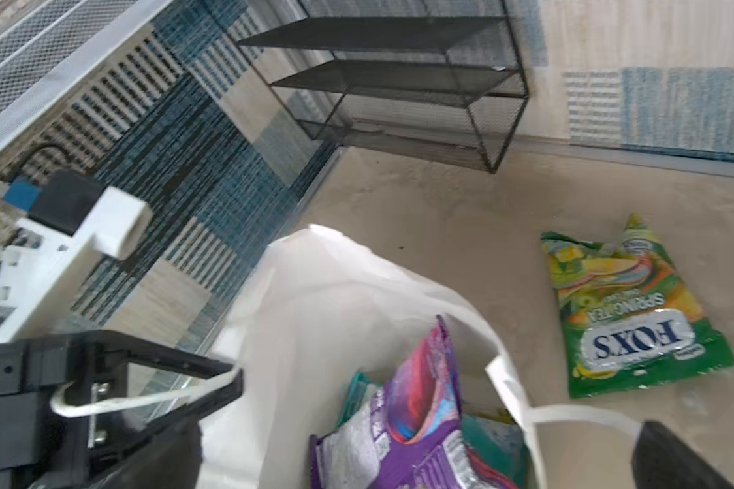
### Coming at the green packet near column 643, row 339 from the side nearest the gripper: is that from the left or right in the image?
Left

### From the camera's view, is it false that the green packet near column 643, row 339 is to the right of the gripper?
No

